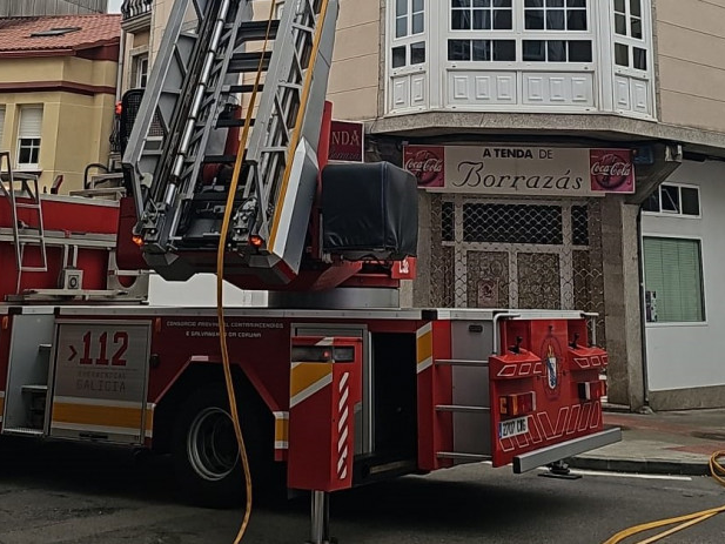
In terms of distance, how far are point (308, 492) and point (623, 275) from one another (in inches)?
351

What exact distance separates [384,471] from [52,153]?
15324mm

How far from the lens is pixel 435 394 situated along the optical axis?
17.5 ft

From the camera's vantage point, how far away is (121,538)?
532 centimetres

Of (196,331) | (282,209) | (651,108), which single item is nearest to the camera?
(282,209)

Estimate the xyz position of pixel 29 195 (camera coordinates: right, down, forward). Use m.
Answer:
(-3.49, -0.80, 7.97)

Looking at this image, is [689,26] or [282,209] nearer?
[282,209]

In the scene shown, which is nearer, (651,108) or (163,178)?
(163,178)

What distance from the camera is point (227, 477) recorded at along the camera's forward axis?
236 inches

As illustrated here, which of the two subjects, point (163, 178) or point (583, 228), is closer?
point (163, 178)

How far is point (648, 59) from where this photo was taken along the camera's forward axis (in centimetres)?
1279

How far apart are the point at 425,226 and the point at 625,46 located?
4389 millimetres

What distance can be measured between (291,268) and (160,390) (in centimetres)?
177

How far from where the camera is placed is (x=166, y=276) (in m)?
5.56

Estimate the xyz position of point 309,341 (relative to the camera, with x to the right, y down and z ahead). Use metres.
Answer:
(-0.34, 0.44, 4.88)

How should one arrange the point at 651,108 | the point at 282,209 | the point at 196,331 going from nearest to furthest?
the point at 282,209 < the point at 196,331 < the point at 651,108

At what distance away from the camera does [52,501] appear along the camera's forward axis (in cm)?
654

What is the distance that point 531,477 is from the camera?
7768 millimetres

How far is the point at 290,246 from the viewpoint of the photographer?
5320mm

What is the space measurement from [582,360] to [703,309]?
8886mm

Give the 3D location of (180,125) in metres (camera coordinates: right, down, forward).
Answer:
(-1.37, -1.10, 5.72)

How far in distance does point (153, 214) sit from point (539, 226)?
9.04 m

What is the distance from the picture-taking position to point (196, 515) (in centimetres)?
594
